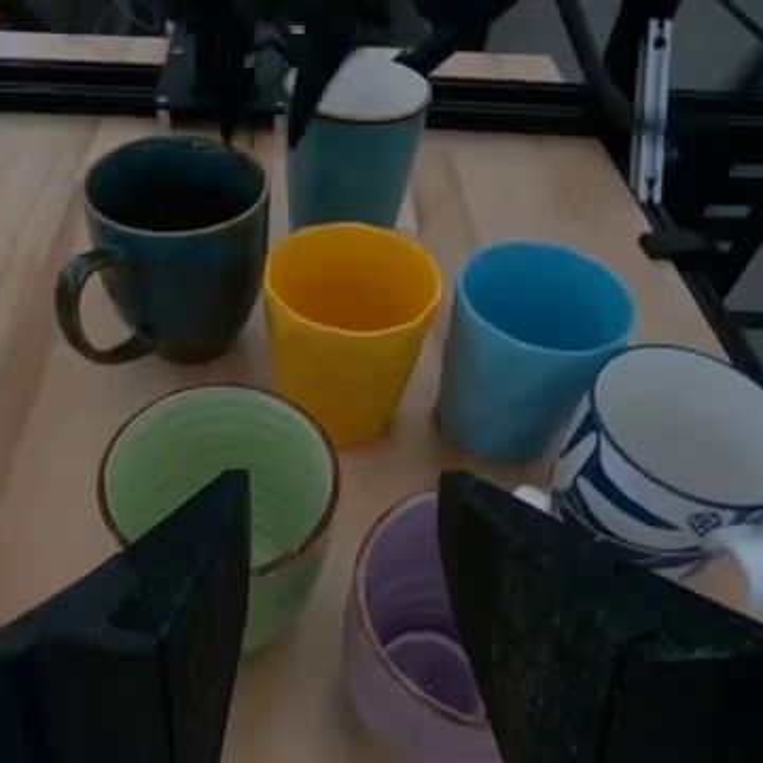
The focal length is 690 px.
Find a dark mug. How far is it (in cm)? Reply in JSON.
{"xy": [176, 189], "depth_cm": 39.8}
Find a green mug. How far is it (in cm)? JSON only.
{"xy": [219, 427], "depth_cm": 28.0}
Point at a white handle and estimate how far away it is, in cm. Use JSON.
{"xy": [738, 539], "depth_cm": 25.0}
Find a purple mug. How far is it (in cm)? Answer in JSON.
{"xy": [441, 728], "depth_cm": 20.3}
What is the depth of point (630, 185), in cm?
60.5
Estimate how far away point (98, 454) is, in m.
0.38
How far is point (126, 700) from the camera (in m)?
0.05
